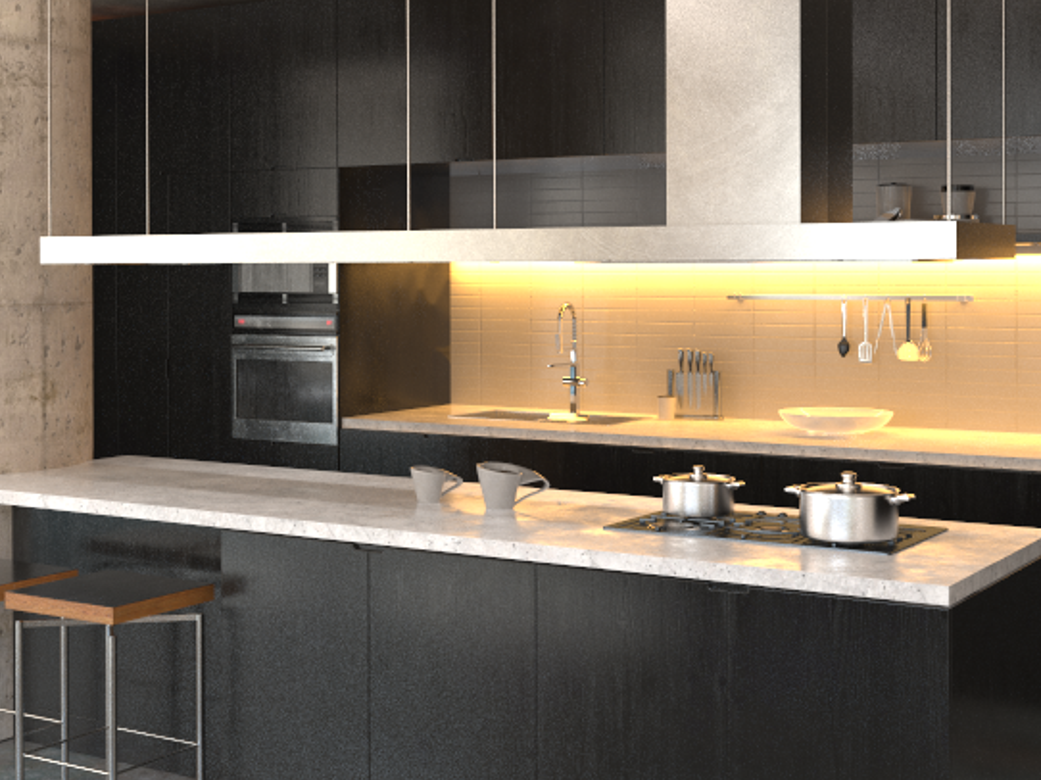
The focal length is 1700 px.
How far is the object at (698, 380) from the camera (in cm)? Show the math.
Opposite edges: (694, 350), (694, 418)
True size: about 32.7 cm
Apparent size = 418 - 350 = 68 px
Distance = focal length * true size / apparent size = 1700 * 32.7 / 68 = 817.5 cm
